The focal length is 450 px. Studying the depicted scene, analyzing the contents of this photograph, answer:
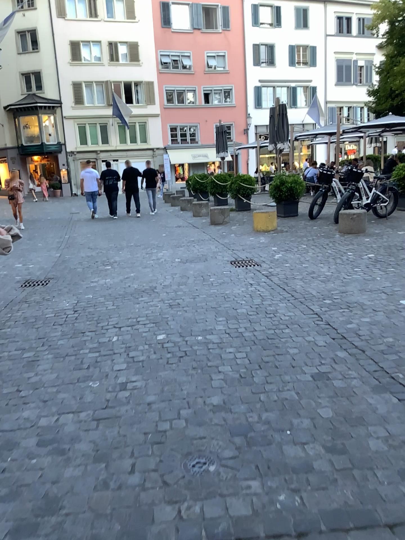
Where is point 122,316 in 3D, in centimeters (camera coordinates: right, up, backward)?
(-75, -49, -423)

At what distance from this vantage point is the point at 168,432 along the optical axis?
7.28 feet

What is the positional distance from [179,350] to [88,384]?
28.9 inches

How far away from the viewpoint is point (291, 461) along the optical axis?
193 cm

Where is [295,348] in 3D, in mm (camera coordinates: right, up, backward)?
(675, -605, -3232)

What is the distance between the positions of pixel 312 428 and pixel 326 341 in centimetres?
123

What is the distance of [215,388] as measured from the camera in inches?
105

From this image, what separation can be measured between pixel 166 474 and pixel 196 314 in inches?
90.2

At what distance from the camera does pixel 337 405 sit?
7.84 feet

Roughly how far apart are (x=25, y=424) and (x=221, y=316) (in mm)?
2024

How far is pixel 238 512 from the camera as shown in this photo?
1.66m

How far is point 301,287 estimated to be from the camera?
16.0ft

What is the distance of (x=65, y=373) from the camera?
3033 millimetres

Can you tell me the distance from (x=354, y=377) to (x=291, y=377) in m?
0.38

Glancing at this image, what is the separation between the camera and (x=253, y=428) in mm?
2207

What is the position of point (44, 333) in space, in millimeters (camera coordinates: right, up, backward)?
(-1375, -605, -3924)

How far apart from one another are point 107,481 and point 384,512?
1.09 meters

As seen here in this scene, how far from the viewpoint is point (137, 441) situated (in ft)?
7.11
